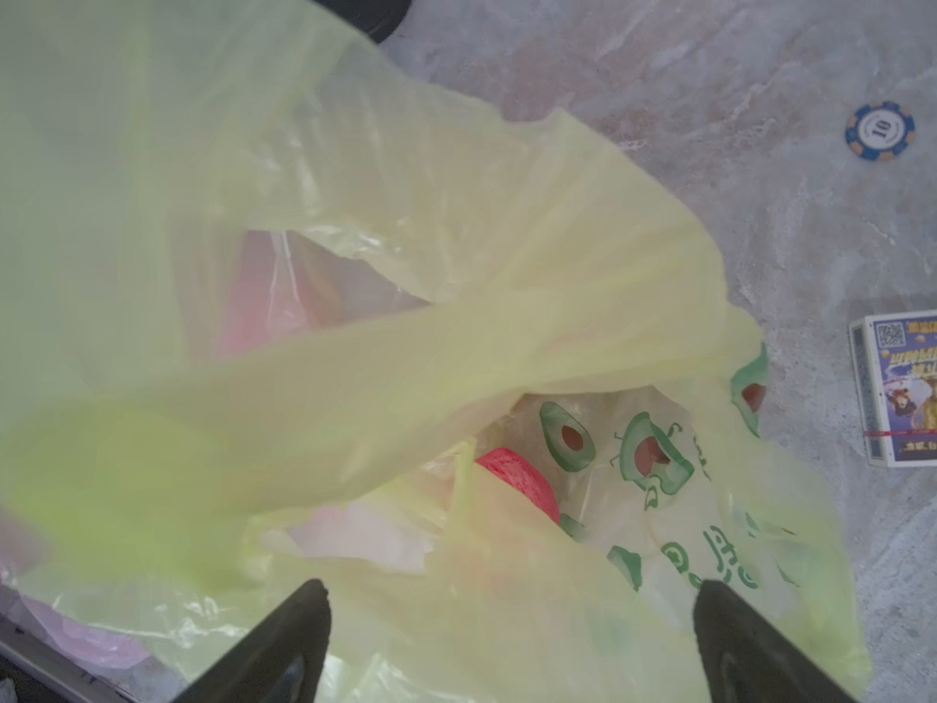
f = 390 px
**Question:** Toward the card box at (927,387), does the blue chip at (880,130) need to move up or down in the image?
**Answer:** down

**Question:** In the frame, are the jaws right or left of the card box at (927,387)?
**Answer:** left

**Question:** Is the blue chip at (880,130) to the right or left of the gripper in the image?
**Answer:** right

